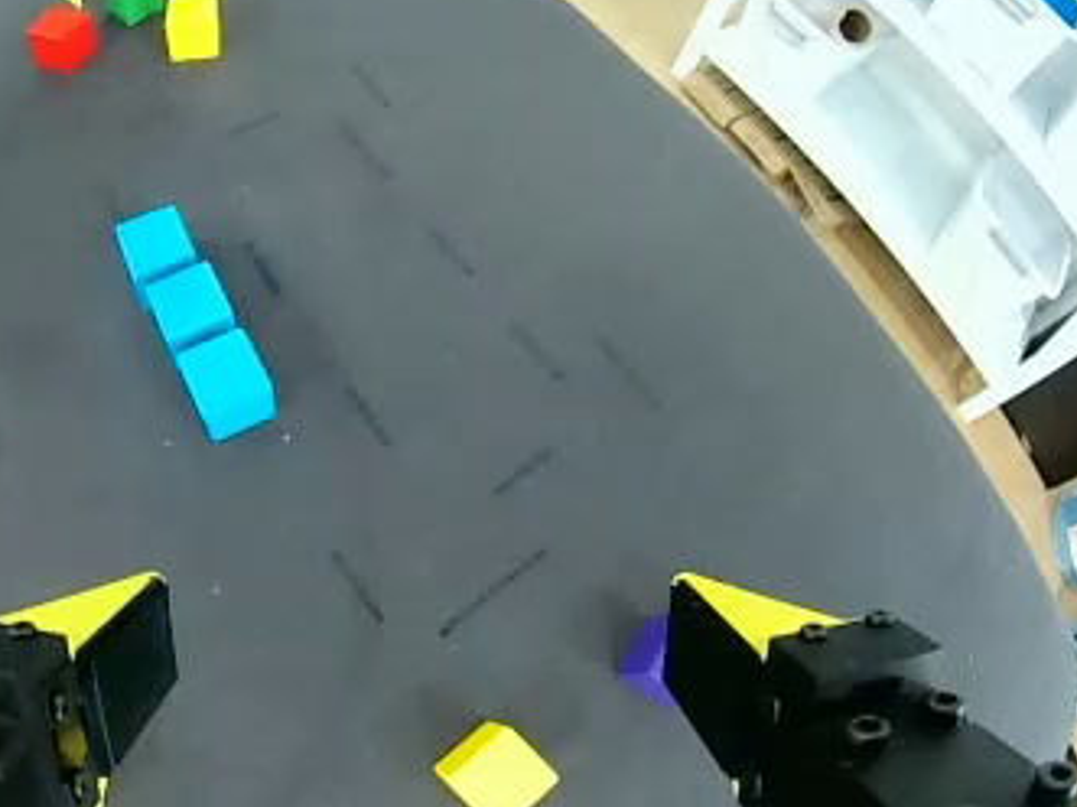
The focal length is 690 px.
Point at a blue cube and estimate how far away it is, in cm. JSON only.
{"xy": [222, 375], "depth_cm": 25.8}
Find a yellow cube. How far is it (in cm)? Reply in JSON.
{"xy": [492, 772], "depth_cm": 20.4}
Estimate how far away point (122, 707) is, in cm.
8.5
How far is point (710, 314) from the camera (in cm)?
34.6
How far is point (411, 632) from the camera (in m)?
0.25
